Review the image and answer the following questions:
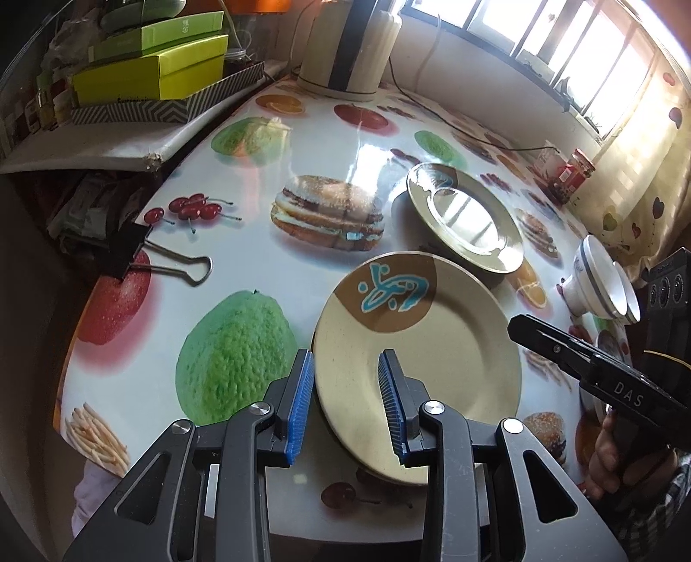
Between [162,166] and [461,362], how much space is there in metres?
0.353

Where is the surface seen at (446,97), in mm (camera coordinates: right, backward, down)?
(258, -497, -480)

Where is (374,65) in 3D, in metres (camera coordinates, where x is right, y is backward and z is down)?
(0.049, -0.308, -0.358)

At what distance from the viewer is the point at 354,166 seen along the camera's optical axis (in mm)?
254

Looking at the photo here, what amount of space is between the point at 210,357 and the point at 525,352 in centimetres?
25.0

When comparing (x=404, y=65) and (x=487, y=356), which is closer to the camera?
(x=487, y=356)

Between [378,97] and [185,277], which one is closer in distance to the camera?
[185,277]

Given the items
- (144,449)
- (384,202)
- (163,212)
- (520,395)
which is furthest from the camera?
(384,202)

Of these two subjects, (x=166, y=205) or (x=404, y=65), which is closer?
(x=166, y=205)

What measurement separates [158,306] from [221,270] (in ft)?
0.165

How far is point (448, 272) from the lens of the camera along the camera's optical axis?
17.8 cm

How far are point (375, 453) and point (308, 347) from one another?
0.073m

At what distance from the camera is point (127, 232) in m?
0.156

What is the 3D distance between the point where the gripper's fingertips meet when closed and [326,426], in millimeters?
42

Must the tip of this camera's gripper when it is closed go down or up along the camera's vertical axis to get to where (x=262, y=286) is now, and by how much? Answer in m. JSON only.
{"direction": "up", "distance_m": 0.037}

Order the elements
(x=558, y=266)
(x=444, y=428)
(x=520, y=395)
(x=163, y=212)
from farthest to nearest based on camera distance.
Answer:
(x=558, y=266)
(x=163, y=212)
(x=520, y=395)
(x=444, y=428)

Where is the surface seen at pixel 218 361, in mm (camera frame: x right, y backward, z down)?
(-72, -138, 41)

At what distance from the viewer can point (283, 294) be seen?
0.169 metres

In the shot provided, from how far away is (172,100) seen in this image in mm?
209

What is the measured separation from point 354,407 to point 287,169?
20.9cm

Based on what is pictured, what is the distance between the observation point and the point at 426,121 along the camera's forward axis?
15.46 inches

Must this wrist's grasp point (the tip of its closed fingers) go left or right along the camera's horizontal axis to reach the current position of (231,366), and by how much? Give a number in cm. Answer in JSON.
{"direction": "left", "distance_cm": 6.4}

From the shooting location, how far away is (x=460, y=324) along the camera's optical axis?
0.173 metres

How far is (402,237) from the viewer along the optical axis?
22.0 centimetres

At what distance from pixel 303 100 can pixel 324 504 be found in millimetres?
455

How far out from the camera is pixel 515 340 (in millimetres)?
148

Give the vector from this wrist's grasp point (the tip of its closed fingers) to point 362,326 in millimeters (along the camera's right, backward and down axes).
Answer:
(11, -23, -14)
